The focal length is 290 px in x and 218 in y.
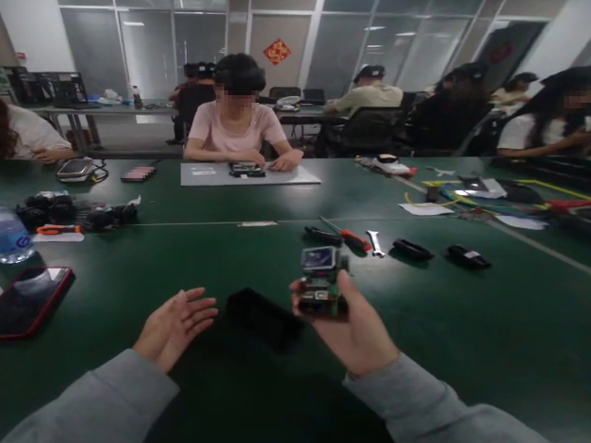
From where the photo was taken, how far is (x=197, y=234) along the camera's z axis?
0.65m

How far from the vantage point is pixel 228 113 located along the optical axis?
1.23 meters

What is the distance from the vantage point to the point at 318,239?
661 mm

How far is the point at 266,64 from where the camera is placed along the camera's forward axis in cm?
532.9

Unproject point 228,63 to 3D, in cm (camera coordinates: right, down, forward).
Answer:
(-25.3, -78.9, 108.4)

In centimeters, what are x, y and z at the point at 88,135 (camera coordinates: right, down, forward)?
(-304.7, -172.8, 374.6)

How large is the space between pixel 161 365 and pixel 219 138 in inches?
50.06

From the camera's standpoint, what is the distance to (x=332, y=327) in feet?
1.06

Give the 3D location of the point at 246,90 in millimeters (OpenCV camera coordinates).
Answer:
(-185, -647, 1086)

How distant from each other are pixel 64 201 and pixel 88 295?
404mm

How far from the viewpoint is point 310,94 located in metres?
5.22

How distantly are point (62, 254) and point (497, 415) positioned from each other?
675 mm

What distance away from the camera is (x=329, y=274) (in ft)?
1.12

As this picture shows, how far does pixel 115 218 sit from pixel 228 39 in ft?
20.48

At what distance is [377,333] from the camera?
0.996ft

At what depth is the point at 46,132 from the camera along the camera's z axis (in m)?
1.14
